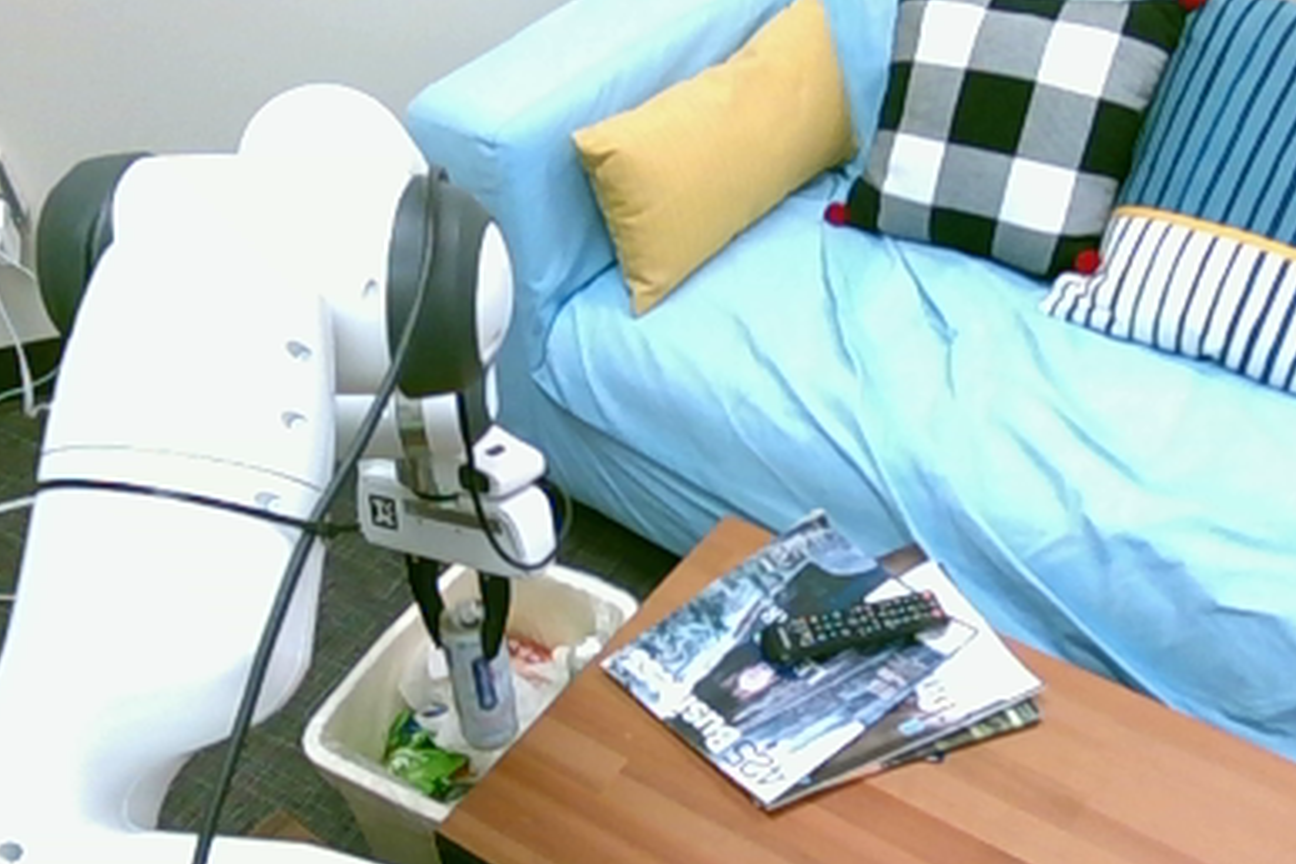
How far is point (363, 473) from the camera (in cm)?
117.8
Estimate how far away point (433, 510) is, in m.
1.154
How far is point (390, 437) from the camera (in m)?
0.994
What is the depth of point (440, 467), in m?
1.096
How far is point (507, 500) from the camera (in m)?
1.094
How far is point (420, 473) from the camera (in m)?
1.106
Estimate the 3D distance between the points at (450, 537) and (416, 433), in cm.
17.4
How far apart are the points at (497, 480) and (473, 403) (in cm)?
10.0
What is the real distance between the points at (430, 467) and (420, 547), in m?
0.108
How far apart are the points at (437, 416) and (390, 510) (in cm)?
21.6
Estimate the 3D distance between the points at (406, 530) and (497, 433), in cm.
12.9
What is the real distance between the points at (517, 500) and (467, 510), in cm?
5.9
